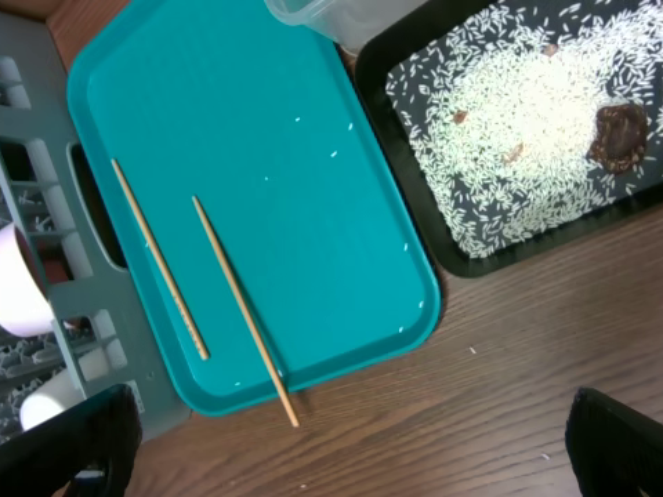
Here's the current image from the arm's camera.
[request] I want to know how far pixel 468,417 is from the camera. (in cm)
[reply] Relative to the camera, pixel 468,417 sits at a depth of 35.7 cm.
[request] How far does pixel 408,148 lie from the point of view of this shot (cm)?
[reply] Seen from the camera, pixel 408,148 lies at a depth of 35.4 cm.
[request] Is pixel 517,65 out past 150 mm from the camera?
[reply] yes
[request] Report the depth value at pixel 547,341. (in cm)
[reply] In this image, the depth of pixel 547,341 is roughly 32.5 cm.
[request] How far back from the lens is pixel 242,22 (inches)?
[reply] The camera sees pixel 242,22 at a depth of 16.1 in.
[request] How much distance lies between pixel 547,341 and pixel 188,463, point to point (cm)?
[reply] Straight-line distance, pixel 547,341 to pixel 188,463: 40.0 cm.
